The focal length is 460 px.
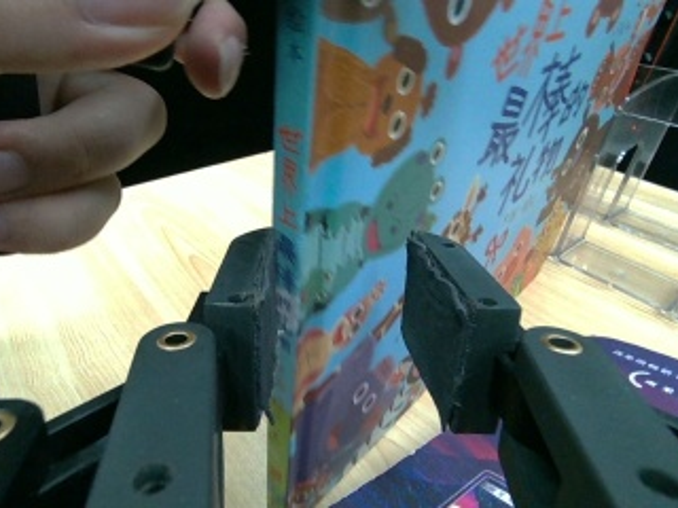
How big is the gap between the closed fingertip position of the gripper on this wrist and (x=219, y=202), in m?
0.317

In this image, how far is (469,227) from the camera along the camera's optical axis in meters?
0.191

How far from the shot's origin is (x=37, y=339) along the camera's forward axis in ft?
0.831

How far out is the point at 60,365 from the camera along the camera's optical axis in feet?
0.788

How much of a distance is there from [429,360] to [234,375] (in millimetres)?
40

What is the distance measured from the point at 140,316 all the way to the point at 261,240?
0.698 ft

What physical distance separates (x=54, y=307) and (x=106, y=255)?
0.205ft

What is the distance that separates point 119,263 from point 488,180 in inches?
10.11

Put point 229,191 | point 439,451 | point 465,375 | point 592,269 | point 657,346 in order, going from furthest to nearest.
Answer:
1. point 229,191
2. point 592,269
3. point 657,346
4. point 439,451
5. point 465,375

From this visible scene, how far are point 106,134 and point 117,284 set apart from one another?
0.734 ft

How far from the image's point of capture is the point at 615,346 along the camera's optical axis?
9.89 inches

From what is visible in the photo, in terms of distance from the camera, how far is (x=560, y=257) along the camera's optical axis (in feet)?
1.218

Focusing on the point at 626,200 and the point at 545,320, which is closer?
the point at 545,320

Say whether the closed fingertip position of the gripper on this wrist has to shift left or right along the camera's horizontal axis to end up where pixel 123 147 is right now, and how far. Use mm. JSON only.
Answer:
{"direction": "left", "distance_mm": 53}

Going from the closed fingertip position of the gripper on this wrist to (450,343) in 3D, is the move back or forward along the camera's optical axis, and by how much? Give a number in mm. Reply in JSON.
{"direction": "back", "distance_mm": 30}

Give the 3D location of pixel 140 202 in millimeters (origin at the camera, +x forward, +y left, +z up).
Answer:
(395, 176, 46)

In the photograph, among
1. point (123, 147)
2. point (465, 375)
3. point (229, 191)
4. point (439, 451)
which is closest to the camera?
point (465, 375)

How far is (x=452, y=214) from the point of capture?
0.172 m

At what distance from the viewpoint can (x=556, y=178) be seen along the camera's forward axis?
0.269m

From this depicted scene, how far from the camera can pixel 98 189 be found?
11.1 centimetres

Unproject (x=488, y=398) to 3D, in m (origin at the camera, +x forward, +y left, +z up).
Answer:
(0.081, -0.025, -0.025)

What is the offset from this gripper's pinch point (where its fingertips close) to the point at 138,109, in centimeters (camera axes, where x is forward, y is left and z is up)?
(0.1, 5.1, 4.3)

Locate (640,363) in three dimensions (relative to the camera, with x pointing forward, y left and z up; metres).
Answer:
(0.237, -0.148, -0.054)

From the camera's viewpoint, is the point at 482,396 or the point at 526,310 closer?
the point at 482,396

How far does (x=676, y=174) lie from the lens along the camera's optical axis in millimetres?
1678

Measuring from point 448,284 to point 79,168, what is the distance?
0.085m

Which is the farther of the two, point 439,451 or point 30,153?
point 439,451
